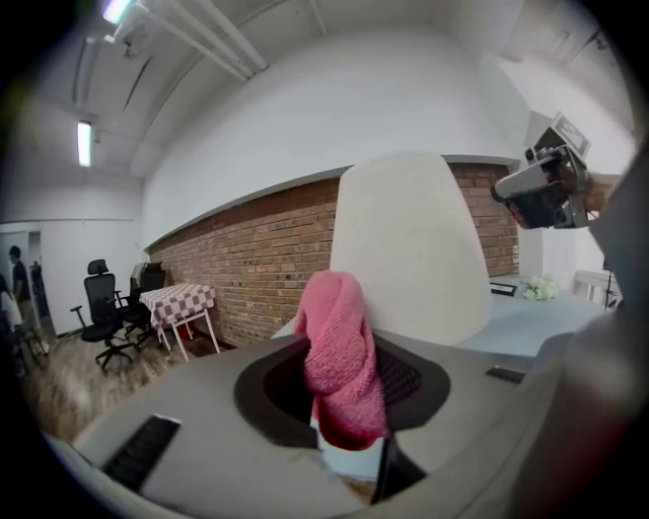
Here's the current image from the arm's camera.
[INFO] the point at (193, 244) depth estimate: 1308 millimeters
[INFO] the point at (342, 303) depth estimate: 81 millimeters
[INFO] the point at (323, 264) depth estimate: 911 millimeters
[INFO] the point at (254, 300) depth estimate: 1101 millimeters
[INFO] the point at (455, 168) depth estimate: 649 millimeters
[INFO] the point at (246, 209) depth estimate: 1042 millimeters
